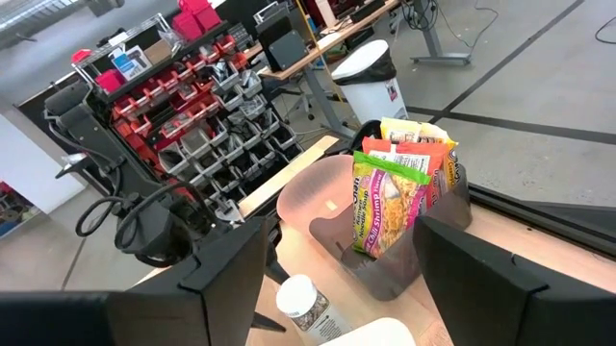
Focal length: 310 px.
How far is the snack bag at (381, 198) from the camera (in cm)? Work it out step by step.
Physical size ~ 13.0 cm
Opposite edges: (365, 252), (393, 162)
Size in pixels = sqrt((393 - 365)**2 + (252 - 162)**2) = 94 px
Depth = focal length * physical size / size in pixels = 310 * 13.0 / 94 = 42.9 cm
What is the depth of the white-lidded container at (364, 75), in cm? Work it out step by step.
Physical size ~ 37.4 cm
Opposite edges: (344, 93), (395, 78)
Size in pixels = sqrt((395 - 344)**2 + (93 - 78)**2) = 53 px
Depth = focal length * physical size / size in pixels = 310 * 37.4 / 53 = 218.8 cm
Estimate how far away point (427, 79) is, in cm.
273.9
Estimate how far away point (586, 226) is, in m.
0.324
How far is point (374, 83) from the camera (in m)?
2.054
